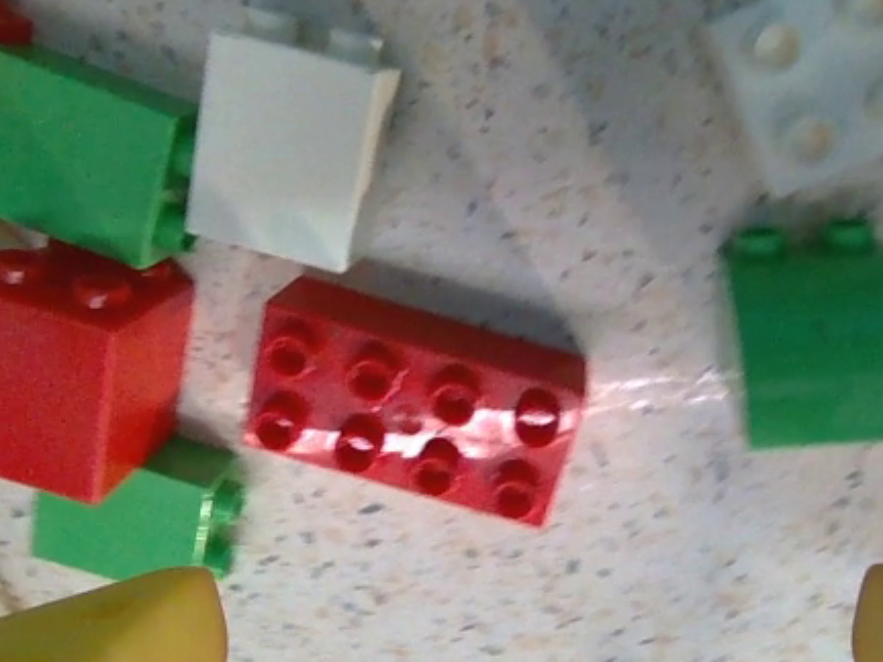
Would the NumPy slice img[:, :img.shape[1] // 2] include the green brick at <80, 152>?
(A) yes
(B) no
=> (A) yes
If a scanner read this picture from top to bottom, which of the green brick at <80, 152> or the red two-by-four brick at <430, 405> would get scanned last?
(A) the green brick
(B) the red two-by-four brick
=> (B) the red two-by-four brick
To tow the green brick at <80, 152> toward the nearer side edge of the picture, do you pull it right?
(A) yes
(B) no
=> (B) no
